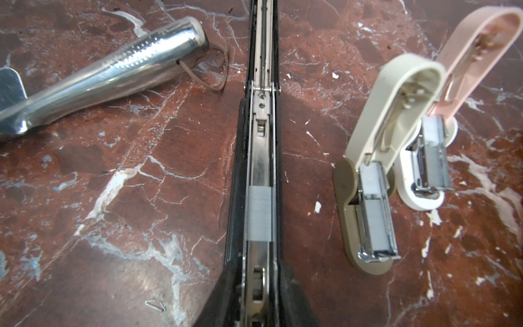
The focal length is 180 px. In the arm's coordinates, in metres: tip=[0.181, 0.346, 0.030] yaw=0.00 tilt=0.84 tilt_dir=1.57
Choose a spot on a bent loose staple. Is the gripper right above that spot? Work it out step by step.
Bent loose staple: at (155, 305)
Where the gripper would land: (252, 270)
Offset right in the image ≈ -0.056 m
Offset up in the image ≈ -0.019 m
Image right, in the arm's axes = (cos(yaw), sin(yaw)) = (cos(0.00), sin(0.00)) = (1.000, 0.000)
Image up, in the arm's axes = (-sin(yaw), cos(yaw)) = (0.000, 1.000)
Move = offset right × image right + offset up × image up = -0.056 × (1.000, 0.000) + (-0.019) × (0.000, 1.000) = (-0.056, -0.019) m
Goal = tip + move = (0.181, 0.346) + (-0.056, -0.019) = (0.125, 0.327) m
Length of the move = √((-0.056)² + (-0.019)²) = 0.059 m
Lined up (within 0.02 m)? 0.059 ≥ 0.02, so no
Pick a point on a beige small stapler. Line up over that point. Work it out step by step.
Beige small stapler: at (368, 175)
Where the gripper would land: (252, 270)
Offset right in the image ≈ 0.073 m
Offset up in the image ≈ 0.048 m
Image right, in the arm's axes = (cos(yaw), sin(yaw)) = (cos(0.00), sin(0.00)) = (1.000, 0.000)
Image up, in the arm's axes = (-sin(yaw), cos(yaw)) = (0.000, 1.000)
Move = offset right × image right + offset up × image up = 0.073 × (1.000, 0.000) + 0.048 × (0.000, 1.000) = (0.073, 0.048) m
Goal = tip + move = (0.181, 0.346) + (0.073, 0.048) = (0.254, 0.394) m
Length of the move = √(0.073² + 0.048²) = 0.087 m
Lined up already (within 0.02 m)? 0.087 ≥ 0.02, so no
